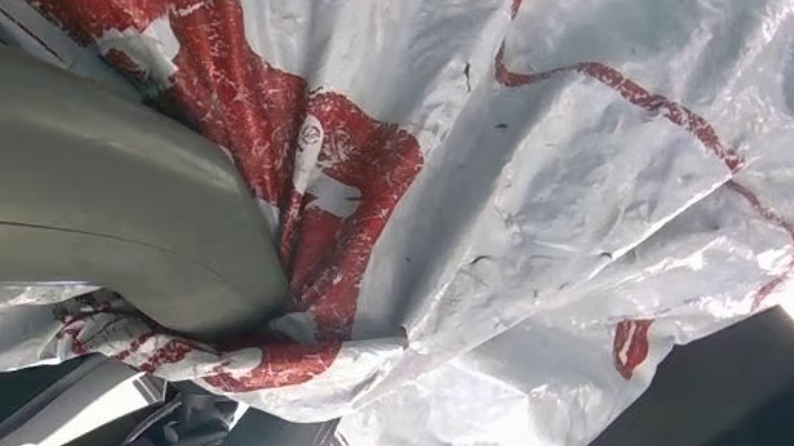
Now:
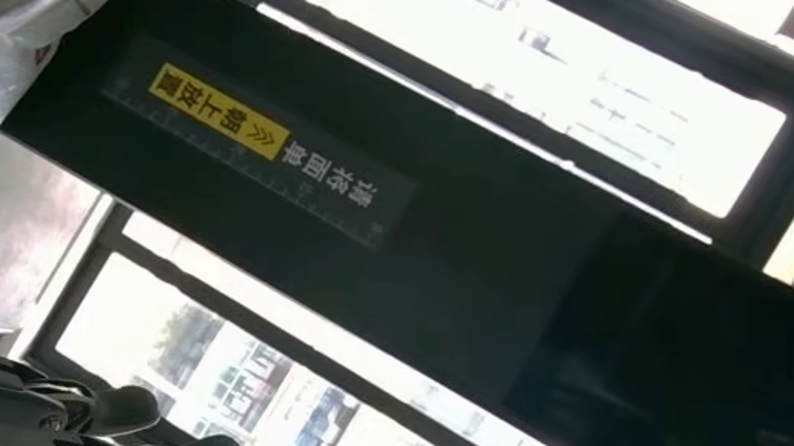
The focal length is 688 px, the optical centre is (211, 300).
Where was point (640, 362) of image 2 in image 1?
out of view
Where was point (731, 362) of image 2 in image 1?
out of view
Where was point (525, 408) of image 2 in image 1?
out of view
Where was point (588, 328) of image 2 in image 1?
out of view
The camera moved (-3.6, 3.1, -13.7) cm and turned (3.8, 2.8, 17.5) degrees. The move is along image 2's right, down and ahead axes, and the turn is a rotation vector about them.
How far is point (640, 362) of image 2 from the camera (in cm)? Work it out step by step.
In image 1: out of view, so can't triangulate
Depth by eye ≈ 36.7 cm
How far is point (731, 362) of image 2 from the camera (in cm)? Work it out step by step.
In image 1: out of view, so can't triangulate
Depth by eye ≈ 36.0 cm
